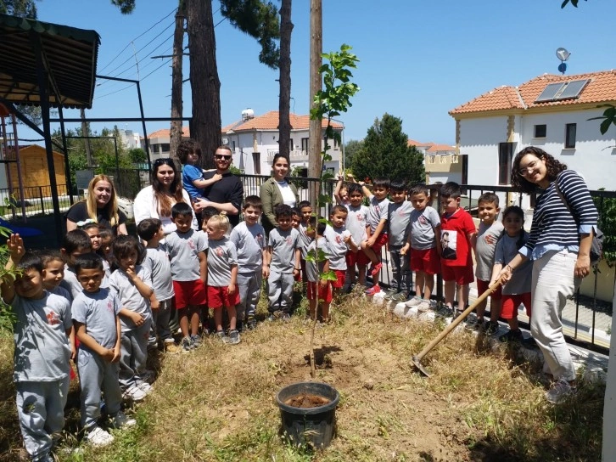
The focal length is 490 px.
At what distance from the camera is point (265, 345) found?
4.73m

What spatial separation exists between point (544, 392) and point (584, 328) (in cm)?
1003

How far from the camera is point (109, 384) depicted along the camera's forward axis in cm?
348

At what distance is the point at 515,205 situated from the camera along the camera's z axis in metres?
4.15

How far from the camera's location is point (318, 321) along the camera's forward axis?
5.30 m

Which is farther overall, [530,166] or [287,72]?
[287,72]

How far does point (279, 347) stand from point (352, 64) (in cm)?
263

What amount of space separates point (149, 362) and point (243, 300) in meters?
1.09

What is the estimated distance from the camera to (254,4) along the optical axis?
16312mm

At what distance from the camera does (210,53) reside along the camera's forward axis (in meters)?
8.09

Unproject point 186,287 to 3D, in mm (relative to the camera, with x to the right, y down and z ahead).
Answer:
(-1173, 544, 4746)

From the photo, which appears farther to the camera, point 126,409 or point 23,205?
point 23,205

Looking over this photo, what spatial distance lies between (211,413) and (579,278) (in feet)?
9.05

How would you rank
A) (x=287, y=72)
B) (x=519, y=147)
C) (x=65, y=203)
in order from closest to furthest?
(x=287, y=72), (x=65, y=203), (x=519, y=147)

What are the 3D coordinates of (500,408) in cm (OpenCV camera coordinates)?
(132, 122, 338)

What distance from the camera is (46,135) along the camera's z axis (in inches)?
208

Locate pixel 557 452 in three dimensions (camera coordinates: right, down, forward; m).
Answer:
(1.50, 1.33, 2.97)

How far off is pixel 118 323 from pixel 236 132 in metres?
57.0

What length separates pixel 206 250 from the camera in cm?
477

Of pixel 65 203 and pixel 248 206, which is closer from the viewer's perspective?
pixel 248 206

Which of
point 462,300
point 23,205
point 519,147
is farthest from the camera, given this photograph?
point 519,147

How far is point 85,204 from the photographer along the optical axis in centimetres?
437

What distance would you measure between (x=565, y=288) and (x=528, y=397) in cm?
85
